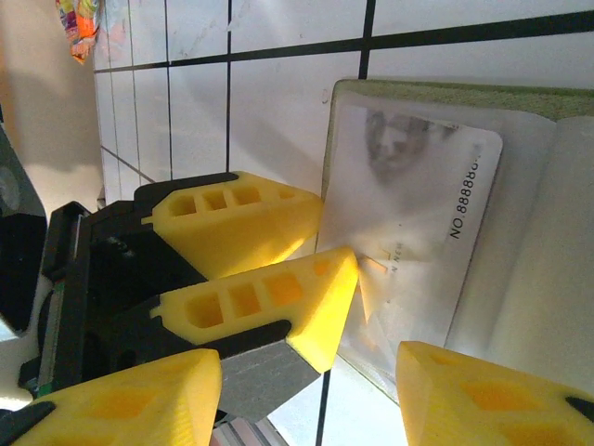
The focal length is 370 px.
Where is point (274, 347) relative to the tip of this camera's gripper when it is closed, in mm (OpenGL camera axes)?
(-8, 2, -4)

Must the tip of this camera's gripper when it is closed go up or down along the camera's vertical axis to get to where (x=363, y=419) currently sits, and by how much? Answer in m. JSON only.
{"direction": "down", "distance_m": 0.043}

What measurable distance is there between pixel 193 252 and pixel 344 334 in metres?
0.065

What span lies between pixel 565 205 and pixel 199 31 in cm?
21.5

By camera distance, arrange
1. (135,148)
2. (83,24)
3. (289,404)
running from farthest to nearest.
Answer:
(83,24) > (135,148) > (289,404)

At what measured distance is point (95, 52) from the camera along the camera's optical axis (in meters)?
0.474

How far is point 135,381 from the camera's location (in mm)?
71

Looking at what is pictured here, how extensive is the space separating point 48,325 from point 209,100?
154 mm

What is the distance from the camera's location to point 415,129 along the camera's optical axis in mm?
100

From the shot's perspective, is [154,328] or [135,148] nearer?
[154,328]

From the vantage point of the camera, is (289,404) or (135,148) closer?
(289,404)

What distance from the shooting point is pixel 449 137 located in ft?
0.305

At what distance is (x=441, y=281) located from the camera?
9.9cm

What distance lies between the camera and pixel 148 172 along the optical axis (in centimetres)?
34.7

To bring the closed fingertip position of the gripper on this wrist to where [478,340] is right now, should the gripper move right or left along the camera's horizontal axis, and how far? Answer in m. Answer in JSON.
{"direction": "right", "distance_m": 0.044}

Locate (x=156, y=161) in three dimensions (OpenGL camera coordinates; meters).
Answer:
(-0.124, 0.058, -0.323)

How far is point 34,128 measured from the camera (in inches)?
21.32

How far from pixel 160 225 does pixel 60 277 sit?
0.123ft

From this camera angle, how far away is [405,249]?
10.8cm

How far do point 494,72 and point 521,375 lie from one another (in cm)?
7.0

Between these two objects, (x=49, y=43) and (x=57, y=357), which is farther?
(x=49, y=43)

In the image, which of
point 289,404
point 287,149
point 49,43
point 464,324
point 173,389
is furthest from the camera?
point 49,43

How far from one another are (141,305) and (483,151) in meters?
0.100

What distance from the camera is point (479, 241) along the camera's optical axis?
3.57 inches

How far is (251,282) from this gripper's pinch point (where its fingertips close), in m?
0.028

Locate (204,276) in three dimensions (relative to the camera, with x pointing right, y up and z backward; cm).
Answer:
(-3.7, -2.0, -14.5)

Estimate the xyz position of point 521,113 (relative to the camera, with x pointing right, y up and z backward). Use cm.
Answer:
(5.0, 2.5, -8.1)
